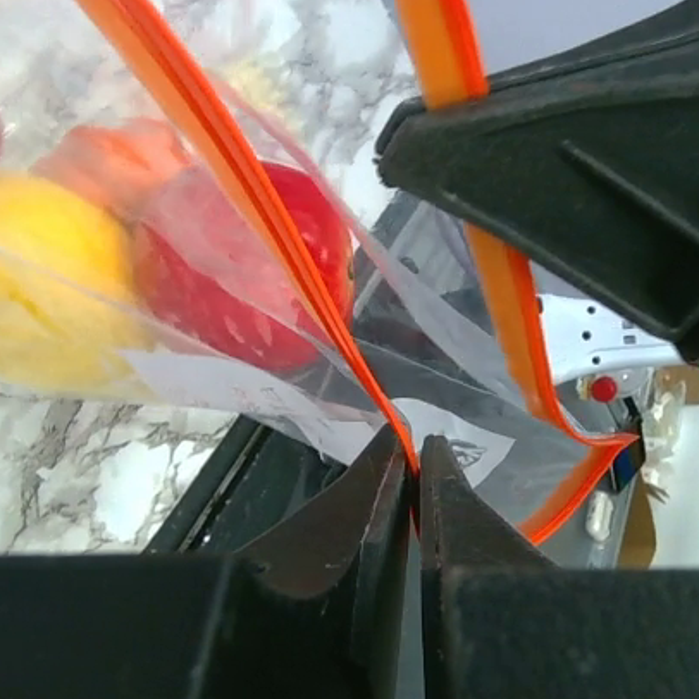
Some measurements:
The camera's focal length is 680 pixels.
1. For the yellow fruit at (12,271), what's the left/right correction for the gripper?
7 inches left
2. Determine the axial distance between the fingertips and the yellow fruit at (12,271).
about 5 inches
